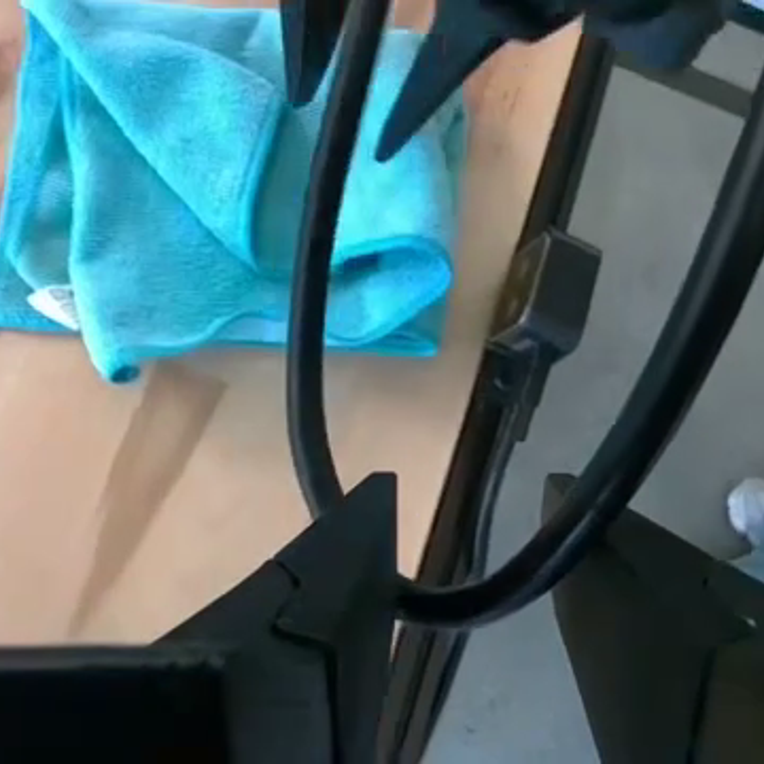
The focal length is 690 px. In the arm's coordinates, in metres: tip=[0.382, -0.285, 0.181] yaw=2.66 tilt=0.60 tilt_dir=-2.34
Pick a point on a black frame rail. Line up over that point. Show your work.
Black frame rail: at (470, 461)
Going straight down, the gripper lands at: (356, 532)
Offset right in the image ≈ 0.051 m
Offset up in the image ≈ 0.032 m
Image right, in the arm's axes = (cos(yaw), sin(yaw)) = (cos(2.66), sin(2.66)) = (-0.886, 0.463)
Image up, in the arm's axes = (-sin(yaw), cos(yaw)) = (-0.463, -0.886)
Move = offset right × image right + offset up × image up = 0.051 × (-0.886, 0.463) + 0.032 × (-0.463, -0.886) = (-0.060, -0.005) m
Goal = tip + move = (0.382, -0.285) + (-0.060, -0.005) = (0.322, -0.290) m
Distance to move = √((-0.060)² + (-0.005)²) = 0.060 m
Lined up already (within 0.02 m)? 0.060 ≥ 0.02, so no
